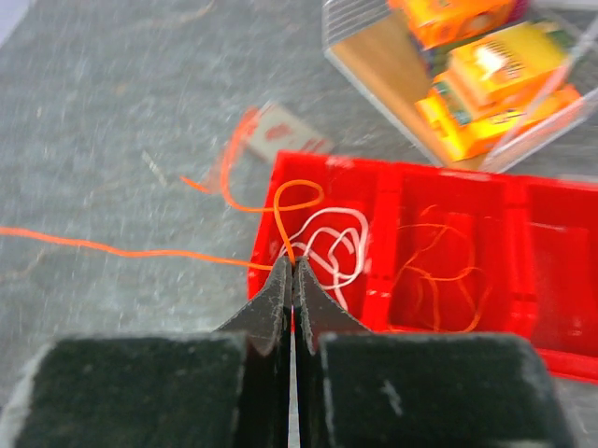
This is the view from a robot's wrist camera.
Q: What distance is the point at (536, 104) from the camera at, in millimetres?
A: 412 millimetres
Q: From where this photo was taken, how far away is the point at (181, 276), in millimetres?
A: 424 millimetres
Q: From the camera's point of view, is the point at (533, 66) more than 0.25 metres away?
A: Yep
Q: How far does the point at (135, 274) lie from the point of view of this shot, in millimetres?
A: 430 millimetres
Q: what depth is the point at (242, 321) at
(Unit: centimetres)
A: 8.6 centimetres
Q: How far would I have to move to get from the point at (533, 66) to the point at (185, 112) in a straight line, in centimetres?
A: 43.3 centimetres
